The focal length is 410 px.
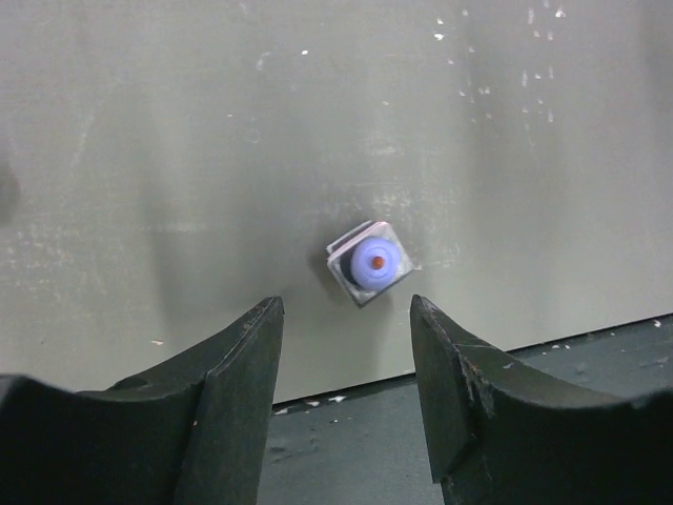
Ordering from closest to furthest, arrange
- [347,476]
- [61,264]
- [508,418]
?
[508,418], [61,264], [347,476]

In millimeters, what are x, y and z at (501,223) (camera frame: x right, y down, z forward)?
(67, -12, 173)

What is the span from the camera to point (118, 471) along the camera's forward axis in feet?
0.17

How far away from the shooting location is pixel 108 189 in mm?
142

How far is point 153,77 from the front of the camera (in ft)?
0.47

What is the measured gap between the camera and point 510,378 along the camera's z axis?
0.08 meters

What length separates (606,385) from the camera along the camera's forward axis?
0.19 metres

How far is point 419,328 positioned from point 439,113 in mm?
89

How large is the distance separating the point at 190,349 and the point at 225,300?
0.187ft

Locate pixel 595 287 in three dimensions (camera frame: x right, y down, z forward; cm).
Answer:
(11.5, 1.6, 18.5)

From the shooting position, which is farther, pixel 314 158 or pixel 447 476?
pixel 314 158

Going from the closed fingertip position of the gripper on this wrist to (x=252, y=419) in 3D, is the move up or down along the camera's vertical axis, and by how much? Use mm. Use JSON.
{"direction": "down", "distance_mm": 24}

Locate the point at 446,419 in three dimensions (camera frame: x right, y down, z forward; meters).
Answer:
(0.024, 0.037, 0.092)

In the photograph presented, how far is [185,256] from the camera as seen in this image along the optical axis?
5.85 inches

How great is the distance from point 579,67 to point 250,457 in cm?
19.7

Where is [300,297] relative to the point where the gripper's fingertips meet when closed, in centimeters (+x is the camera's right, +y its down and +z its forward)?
(-1.7, -0.2, 0.9)

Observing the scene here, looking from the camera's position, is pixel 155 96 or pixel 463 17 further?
pixel 463 17

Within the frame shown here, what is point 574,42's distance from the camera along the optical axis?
17.5cm

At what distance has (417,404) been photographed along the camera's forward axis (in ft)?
0.55

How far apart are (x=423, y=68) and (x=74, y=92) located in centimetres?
12.7

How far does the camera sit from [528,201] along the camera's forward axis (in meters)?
0.17

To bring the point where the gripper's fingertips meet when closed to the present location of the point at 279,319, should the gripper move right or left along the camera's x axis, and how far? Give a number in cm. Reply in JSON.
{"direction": "left", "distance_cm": 2.3}

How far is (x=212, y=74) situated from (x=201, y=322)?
0.09m

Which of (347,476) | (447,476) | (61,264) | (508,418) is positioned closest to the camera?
(508,418)

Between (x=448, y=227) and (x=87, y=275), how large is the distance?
0.14 m

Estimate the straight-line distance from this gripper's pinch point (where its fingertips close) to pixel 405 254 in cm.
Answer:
3.4

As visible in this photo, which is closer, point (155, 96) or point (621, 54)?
point (155, 96)
